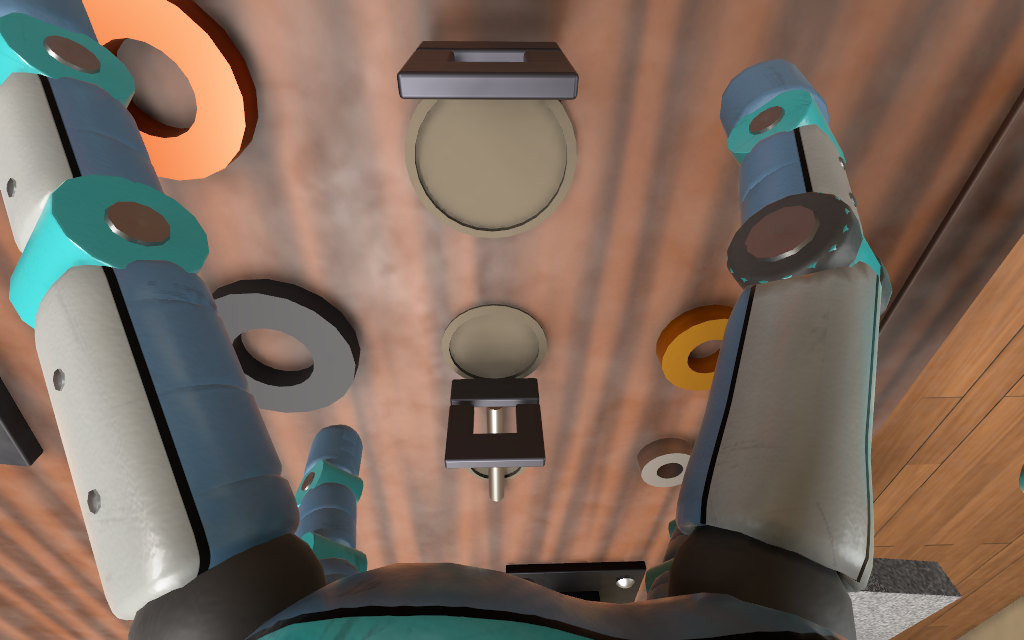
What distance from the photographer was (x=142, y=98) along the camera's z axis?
267 millimetres

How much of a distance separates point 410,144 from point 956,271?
15.63 inches

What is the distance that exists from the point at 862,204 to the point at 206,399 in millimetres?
390

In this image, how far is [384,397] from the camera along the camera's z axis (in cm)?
41.9

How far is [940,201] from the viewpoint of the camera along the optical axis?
0.321 m

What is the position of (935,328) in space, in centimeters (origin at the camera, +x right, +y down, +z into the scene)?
(33.9, 0.7, 38.3)

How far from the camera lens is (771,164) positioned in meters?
0.071

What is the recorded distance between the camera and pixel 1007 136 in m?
0.290

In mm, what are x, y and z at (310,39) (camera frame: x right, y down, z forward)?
(-106, -148, 252)

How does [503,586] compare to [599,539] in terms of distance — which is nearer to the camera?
[503,586]

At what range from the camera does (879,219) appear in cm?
32.8

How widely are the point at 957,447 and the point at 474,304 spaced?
223.2 cm

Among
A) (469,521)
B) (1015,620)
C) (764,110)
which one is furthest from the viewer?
(1015,620)

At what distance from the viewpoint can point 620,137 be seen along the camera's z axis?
0.945ft

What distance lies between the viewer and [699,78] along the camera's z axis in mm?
270

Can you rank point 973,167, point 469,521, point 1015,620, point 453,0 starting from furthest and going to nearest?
1. point 1015,620
2. point 469,521
3. point 973,167
4. point 453,0

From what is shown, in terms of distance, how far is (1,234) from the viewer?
0.314 metres

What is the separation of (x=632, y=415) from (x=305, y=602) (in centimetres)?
43.5

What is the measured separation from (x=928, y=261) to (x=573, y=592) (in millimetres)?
546

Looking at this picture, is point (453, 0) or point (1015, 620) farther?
point (1015, 620)

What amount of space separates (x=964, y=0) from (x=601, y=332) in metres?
0.276

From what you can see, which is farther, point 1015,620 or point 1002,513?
point 1015,620

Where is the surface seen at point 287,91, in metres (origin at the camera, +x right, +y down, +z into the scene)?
(-0.125, -0.128, 0.267)
